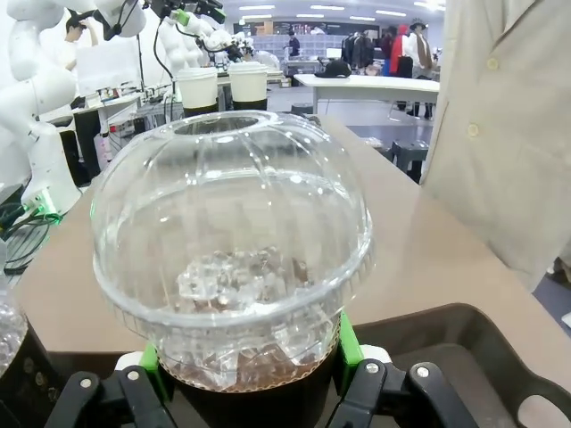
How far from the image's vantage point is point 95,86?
195.3 centimetres

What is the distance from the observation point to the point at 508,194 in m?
0.367

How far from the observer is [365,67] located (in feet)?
20.299

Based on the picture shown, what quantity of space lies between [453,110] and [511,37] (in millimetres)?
149

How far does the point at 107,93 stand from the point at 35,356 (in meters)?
2.513

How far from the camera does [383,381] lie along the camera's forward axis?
0.086m

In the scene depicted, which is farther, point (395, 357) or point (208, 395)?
point (395, 357)

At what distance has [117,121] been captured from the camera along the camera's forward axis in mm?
2539

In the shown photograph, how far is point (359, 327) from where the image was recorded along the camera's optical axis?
22.3 centimetres

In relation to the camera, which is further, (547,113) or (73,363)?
(547,113)

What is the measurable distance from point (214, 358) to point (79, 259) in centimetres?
36.2

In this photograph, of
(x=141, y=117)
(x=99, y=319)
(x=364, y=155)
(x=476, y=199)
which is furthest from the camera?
(x=141, y=117)

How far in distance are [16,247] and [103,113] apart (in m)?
1.858

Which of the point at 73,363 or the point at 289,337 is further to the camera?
the point at 73,363

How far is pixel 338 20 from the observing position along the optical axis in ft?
17.406

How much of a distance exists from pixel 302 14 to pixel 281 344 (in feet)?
21.176

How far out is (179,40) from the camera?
7.006 ft

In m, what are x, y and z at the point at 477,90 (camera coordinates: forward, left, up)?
(0.367, -0.267, 0.183)

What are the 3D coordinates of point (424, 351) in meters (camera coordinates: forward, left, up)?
(0.226, -0.110, -0.103)

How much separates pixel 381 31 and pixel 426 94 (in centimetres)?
475.8

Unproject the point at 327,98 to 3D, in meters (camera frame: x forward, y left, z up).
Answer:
(1.920, -0.265, 0.778)

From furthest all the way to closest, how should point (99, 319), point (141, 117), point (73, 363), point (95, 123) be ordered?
1. point (95, 123)
2. point (141, 117)
3. point (99, 319)
4. point (73, 363)

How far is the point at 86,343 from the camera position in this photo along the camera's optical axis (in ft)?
0.786
